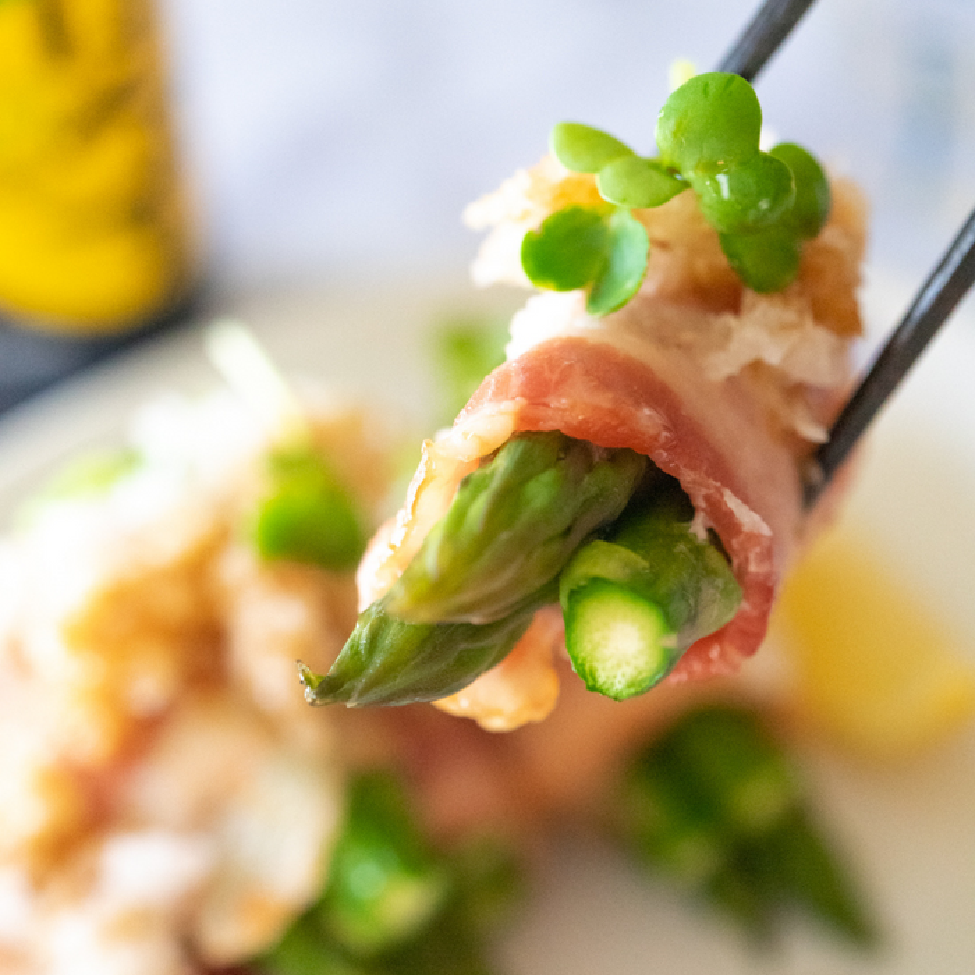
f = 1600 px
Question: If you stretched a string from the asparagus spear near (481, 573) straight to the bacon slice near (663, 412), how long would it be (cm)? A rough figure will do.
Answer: 3 cm

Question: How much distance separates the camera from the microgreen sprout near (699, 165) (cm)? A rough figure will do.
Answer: 15 cm

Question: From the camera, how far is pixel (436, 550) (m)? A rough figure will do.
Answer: 0.13 m

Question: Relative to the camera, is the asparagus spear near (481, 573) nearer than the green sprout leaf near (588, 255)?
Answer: yes

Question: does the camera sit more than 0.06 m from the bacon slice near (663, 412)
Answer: yes

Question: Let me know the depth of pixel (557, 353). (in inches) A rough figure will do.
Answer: 6 in

